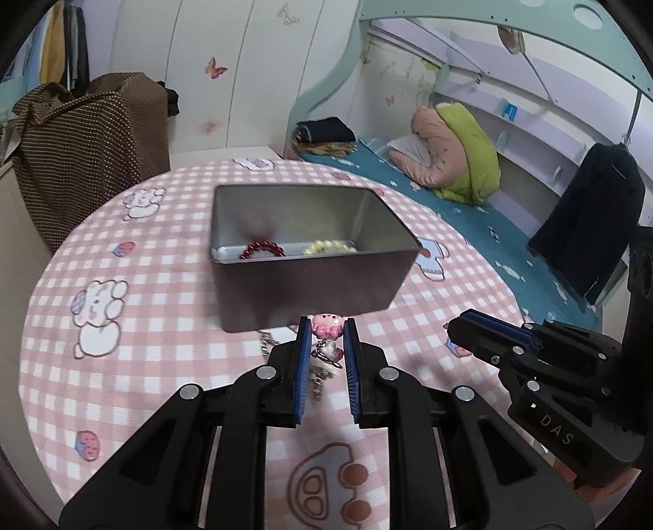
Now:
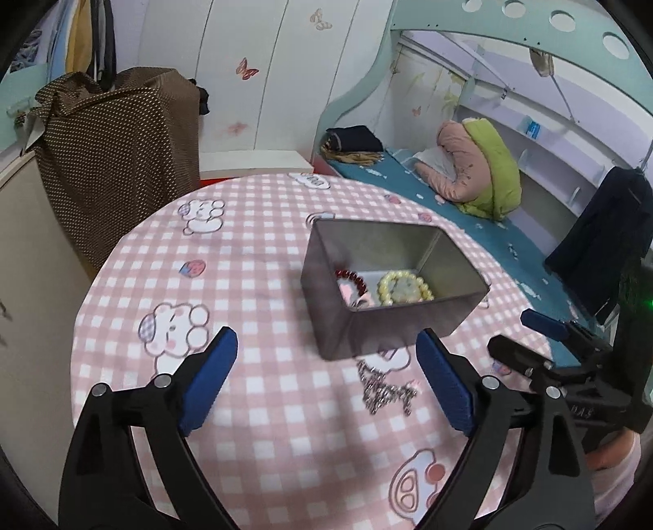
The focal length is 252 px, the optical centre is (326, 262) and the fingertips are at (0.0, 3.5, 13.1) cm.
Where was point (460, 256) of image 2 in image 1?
[391, 216]
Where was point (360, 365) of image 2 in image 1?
[263, 339]
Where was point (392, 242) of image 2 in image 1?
[318, 210]
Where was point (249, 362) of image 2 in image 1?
[152, 331]
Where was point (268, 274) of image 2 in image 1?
[188, 249]
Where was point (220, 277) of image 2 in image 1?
[144, 255]
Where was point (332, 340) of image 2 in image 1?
[228, 307]
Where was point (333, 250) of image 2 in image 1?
[254, 222]
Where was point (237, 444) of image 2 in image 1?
[129, 410]
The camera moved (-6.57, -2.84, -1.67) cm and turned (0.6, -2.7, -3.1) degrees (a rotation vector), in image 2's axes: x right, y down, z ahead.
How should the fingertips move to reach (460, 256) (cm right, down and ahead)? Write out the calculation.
Match in image 1: (391, 216)
Lens distortion: too large to triangulate
Depth by eye ≈ 22.0 cm
Right of the camera ≈ 13.0 cm
Down from the camera ≈ -0.5 cm
Offset = (right, down, depth) - fingertips = (13.0, -0.5, 22.0) - (0.0, 3.5, 13.1) = (13.0, -4.0, 8.9) cm
Between the fingers? no
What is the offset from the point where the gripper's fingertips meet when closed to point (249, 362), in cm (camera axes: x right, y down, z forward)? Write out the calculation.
Match in image 1: (152, 331)
Lens distortion: too large to triangulate
Depth by eye ≈ 16.7 cm
Right of the camera ≈ -5.7 cm
Down from the camera ≈ 7.4 cm
Offset = (right, down, depth) - fingertips = (-5.7, 7.4, 16.7) - (0.0, 3.5, 13.1) = (-5.7, 3.9, 3.6) cm
Between the fingers? no
